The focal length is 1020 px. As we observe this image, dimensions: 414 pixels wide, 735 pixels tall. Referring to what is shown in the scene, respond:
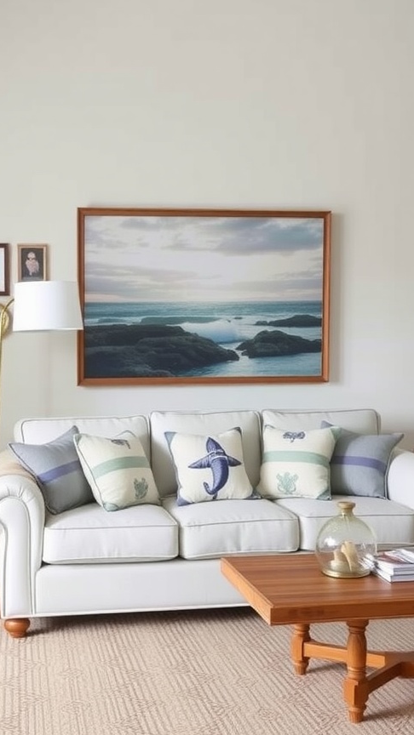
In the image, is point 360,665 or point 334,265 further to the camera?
point 334,265

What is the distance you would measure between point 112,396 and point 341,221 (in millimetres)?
1597

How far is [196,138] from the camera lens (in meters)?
5.51

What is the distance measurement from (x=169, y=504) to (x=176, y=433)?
0.36 m

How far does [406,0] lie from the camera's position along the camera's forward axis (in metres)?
5.68

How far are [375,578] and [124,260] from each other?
8.47ft

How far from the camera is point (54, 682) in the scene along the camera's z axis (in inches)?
143

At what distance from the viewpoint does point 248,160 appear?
5.57 metres

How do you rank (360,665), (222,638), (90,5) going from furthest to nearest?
(90,5), (222,638), (360,665)

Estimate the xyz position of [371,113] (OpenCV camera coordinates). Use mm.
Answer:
(916, -1413, 5680)

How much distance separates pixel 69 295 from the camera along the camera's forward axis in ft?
16.2

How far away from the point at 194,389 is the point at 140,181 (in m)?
1.15

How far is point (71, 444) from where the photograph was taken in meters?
4.67

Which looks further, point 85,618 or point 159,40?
point 159,40

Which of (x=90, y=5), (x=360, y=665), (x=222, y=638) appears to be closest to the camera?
(x=360, y=665)

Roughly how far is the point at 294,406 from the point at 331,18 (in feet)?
7.04

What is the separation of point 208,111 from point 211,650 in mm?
2918

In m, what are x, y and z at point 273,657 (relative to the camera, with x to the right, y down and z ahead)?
(0.26, 1.12, 3.93)

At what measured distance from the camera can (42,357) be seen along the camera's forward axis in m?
5.42

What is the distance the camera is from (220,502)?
464 centimetres

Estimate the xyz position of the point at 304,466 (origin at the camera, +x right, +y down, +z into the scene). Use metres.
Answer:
(0.46, 0.47, 4.81)

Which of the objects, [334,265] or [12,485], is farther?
[334,265]

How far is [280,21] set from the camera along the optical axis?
5573mm
